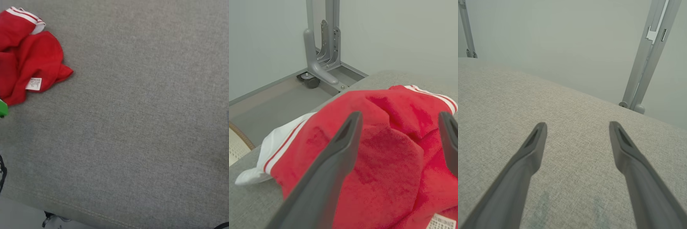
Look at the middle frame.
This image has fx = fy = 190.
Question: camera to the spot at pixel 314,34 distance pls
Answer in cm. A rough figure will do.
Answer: approximately 75 cm

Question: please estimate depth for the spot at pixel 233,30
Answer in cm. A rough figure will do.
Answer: approximately 60 cm

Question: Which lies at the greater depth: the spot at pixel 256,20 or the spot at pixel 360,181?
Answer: the spot at pixel 256,20

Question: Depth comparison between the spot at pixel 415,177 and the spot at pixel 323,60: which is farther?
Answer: the spot at pixel 323,60

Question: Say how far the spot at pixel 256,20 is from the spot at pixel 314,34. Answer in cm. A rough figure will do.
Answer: approximately 20 cm

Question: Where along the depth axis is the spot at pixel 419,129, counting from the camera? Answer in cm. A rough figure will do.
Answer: approximately 18 cm

